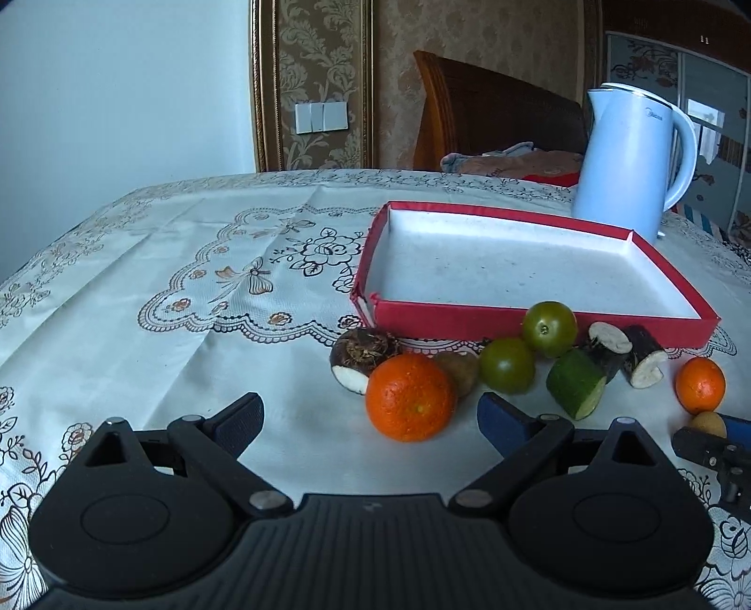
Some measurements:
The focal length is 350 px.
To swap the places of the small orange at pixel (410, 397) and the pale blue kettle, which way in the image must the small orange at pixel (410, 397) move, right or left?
right

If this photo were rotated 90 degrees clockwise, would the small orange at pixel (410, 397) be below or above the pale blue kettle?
above

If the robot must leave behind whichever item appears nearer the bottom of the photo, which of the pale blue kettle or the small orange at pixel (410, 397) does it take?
the pale blue kettle

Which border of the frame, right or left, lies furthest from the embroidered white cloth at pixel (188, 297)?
right

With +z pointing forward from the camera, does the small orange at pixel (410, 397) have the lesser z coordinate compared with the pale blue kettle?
yes

